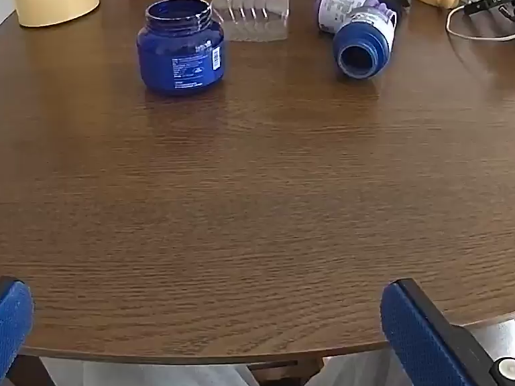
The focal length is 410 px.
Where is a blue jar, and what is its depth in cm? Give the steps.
Location: (180, 41)
Edge pixels: (137, 50), (223, 40)
Size in the image = sqrt((223 - 137)**2 + (50 - 40)**2) = 87 px
Actual size ~ 8.4 cm
Distance from the camera = focal length * actual size / size in the image = 410 * 8.4 / 87 = 39.6 cm
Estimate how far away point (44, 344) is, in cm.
22.1
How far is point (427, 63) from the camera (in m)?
0.461
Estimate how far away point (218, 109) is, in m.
0.394
